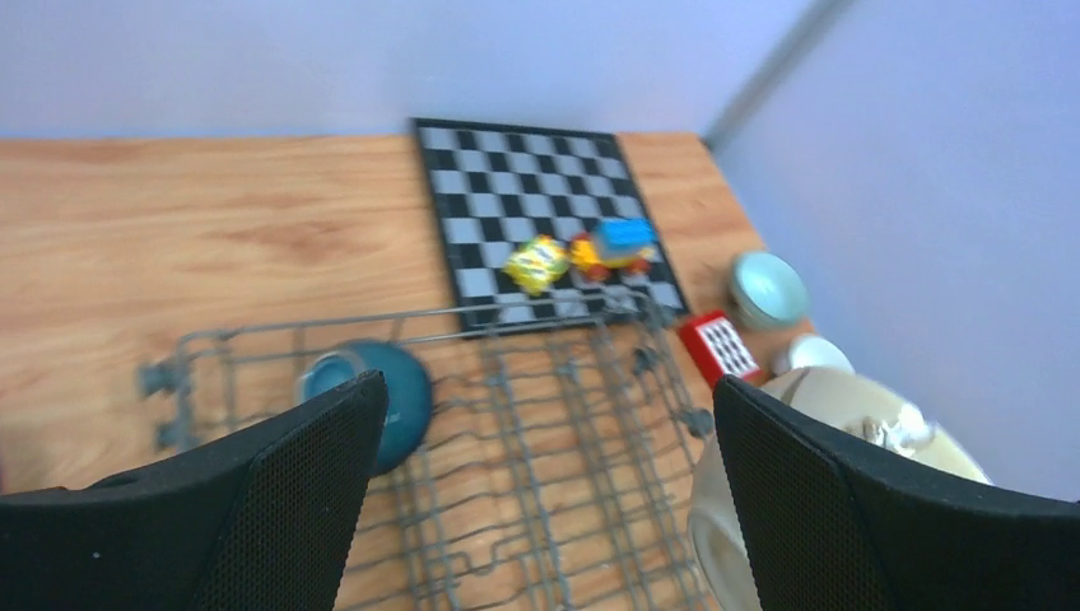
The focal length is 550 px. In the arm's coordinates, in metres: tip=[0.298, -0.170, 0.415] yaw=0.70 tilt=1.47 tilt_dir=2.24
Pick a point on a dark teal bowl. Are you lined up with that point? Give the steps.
Dark teal bowl: pixel (362, 355)
Spot straight below the gripper: (378, 578)
Offset right in the picture ≈ -0.053 m
Offset up in the picture ≈ 0.148 m
Picture right, in the arm's axes = (cos(yaw), sin(yaw)) = (cos(0.70), sin(0.70)) = (0.765, 0.644)
Picture up, in the arm's axes = (-sin(yaw), cos(yaw)) = (-0.644, 0.765)
Move = offset right · picture right + offset up · picture up = -0.053 · (0.765, 0.644) + 0.148 · (-0.644, 0.765) = (-0.136, 0.079) m
Goal = tip + move = (0.298, -0.170) + (-0.136, 0.079) = (0.162, -0.091) m
Distance to move = √((-0.136)² + 0.079²) = 0.157 m
Lined up (within 0.02 m)? 0.157 ≥ 0.02, so no
